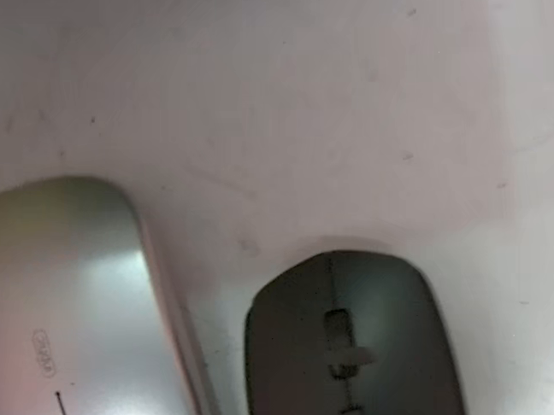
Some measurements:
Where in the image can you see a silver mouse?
86,386
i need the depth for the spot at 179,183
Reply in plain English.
I'd say 18.8 centimeters.
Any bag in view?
nope
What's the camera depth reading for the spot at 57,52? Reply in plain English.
It's roughly 19.8 centimeters from the lens.
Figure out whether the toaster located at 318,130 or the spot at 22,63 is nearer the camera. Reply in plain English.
The camera can't see the toaster from here.
